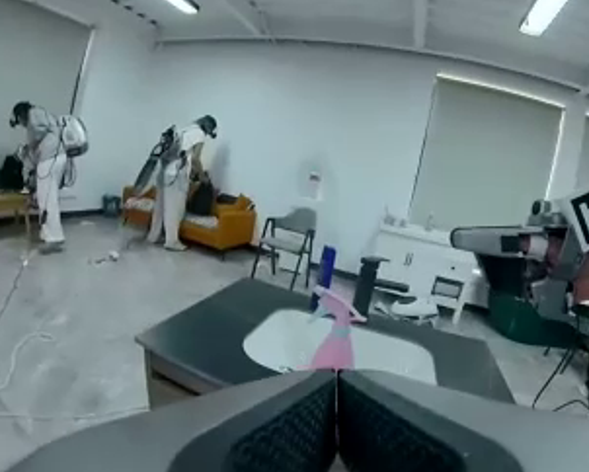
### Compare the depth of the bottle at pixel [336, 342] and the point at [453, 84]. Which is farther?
The point at [453, 84].

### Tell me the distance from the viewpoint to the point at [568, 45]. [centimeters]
181.3 centimeters.

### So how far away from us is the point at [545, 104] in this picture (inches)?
98.8 inches.

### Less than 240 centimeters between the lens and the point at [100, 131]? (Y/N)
N.

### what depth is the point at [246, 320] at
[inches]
29.4 inches.

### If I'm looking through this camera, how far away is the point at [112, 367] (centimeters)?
147.3 centimeters.

